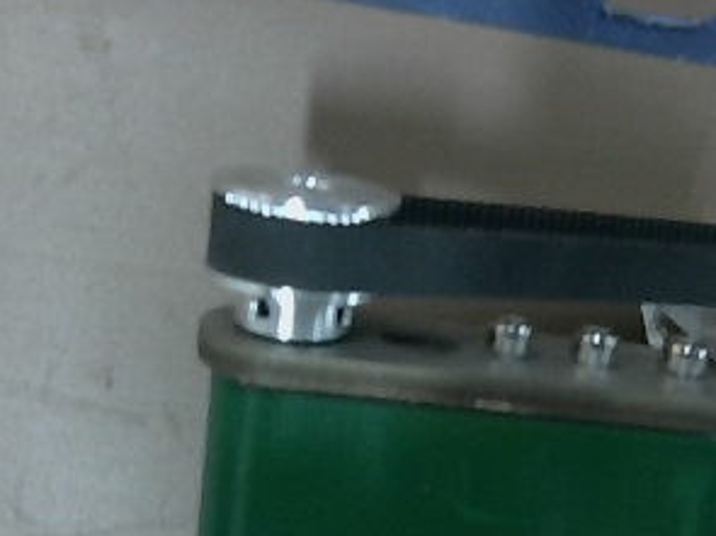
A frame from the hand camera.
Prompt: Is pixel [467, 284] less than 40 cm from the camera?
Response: Yep

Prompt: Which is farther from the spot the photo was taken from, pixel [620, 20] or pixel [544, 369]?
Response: Pixel [620, 20]

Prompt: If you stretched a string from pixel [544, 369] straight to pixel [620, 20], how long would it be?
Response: 8.5 cm

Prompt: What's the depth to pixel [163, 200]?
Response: 22.7 cm

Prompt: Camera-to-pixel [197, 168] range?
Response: 22.6 cm

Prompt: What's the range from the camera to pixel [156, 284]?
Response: 23.2 cm

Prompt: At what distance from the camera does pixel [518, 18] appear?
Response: 22.1 cm

